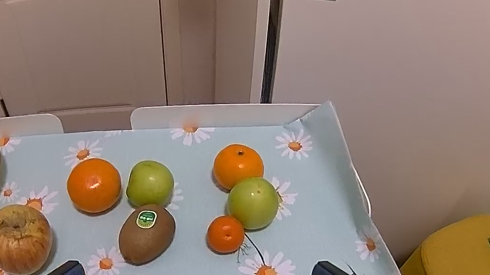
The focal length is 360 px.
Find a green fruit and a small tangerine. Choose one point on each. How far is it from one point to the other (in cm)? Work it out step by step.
Green fruit: pixel (150, 182), depth ≈ 37.1 cm
Small tangerine: pixel (226, 233), depth ≈ 34.1 cm
Gap in the image plane ≈ 9.2 cm
Depth gap = 37.1 - 34.1 = 3.0 cm
Total distance = √(gap in the image plane² + depth gap²) = √(9.2² + 3.0²) = 9.7 cm
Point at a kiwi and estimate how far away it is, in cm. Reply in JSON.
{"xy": [147, 233], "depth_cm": 33.5}
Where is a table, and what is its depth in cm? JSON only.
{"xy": [333, 154], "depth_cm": 41.7}
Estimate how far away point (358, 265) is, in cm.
33.7
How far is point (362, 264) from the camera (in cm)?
33.8
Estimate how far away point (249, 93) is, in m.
0.55
